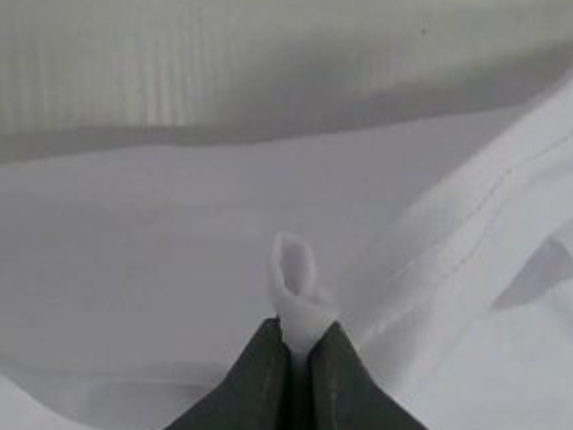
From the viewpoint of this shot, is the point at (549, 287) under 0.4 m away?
Yes.
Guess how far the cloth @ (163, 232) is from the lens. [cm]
26.4 cm.
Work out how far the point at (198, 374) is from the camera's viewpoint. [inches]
10.3 in.
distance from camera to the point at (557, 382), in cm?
30.4 cm.
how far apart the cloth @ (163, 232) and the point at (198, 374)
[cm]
4.8 cm.
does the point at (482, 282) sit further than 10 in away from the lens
No.
